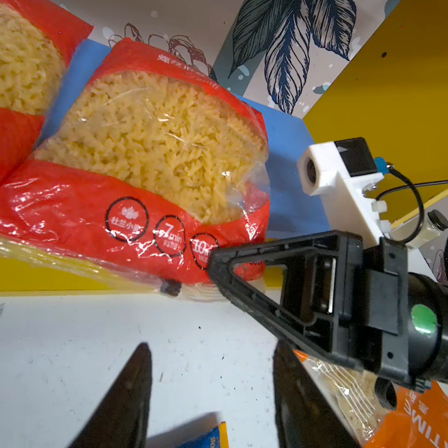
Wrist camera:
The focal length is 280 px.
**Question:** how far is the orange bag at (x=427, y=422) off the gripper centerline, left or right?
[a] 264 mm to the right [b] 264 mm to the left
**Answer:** [a] 264 mm to the right

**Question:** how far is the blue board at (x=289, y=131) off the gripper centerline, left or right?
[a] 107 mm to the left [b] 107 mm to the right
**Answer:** [b] 107 mm to the right

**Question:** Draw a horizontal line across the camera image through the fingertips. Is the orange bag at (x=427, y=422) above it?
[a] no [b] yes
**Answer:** [a] no

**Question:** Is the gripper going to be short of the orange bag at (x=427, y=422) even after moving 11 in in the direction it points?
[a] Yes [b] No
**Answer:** [b] No

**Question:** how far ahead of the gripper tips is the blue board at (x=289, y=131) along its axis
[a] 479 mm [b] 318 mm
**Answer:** [b] 318 mm

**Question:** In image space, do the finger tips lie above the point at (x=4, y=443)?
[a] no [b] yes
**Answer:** [b] yes

